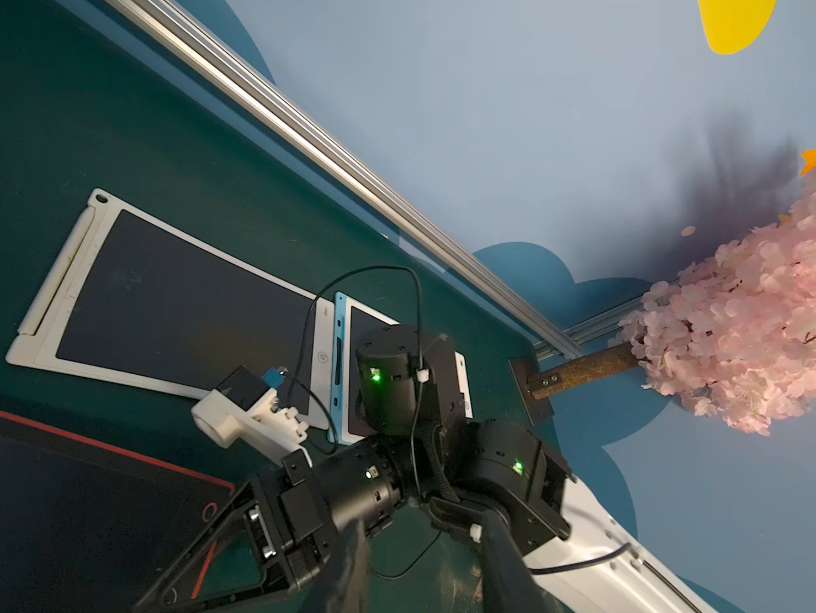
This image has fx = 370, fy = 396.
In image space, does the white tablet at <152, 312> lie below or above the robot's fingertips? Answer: above
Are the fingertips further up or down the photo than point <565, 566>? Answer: up
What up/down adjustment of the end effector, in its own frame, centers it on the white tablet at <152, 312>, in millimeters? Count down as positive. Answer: 58
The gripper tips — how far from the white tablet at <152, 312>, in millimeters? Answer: 314
